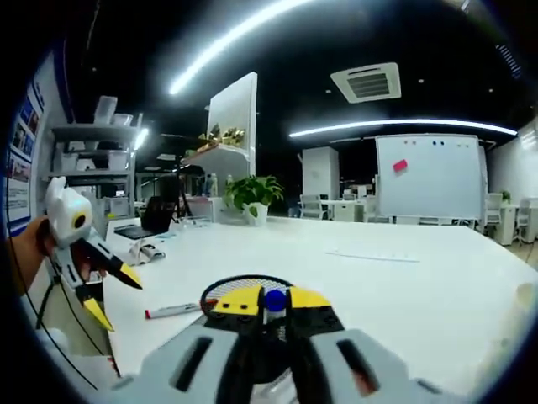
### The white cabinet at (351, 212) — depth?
299.4 cm from the camera.

